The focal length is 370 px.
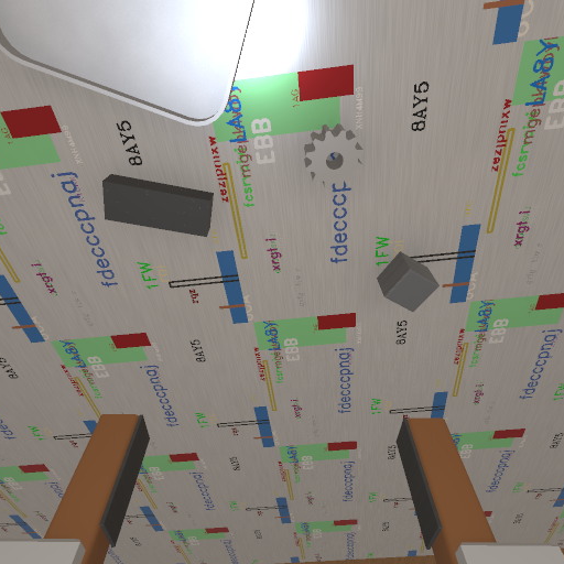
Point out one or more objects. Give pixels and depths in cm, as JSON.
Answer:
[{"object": "gear", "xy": [339, 163], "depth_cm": 24.6}, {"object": "block", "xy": [156, 205], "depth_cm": 26.0}]

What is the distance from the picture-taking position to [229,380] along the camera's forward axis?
1.251 ft

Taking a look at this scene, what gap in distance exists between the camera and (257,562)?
628mm

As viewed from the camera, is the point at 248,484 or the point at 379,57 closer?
the point at 379,57

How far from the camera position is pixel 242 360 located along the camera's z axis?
1.200ft

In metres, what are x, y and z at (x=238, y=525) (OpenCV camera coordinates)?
(-0.065, 0.365, 0.556)

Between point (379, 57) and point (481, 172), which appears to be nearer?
point (379, 57)

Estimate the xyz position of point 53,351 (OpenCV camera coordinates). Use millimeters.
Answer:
(-221, 67, 357)

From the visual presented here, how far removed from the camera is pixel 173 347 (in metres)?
0.355

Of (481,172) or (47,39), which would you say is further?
(481,172)

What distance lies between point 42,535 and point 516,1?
32.49 inches

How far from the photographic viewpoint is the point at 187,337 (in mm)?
349

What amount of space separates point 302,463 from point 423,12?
0.460 meters

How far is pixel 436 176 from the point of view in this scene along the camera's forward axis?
0.266 metres

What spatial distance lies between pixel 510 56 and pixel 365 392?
0.308 meters

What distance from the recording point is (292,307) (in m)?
0.330

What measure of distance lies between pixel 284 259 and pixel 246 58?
14.2cm

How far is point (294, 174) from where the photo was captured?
264mm
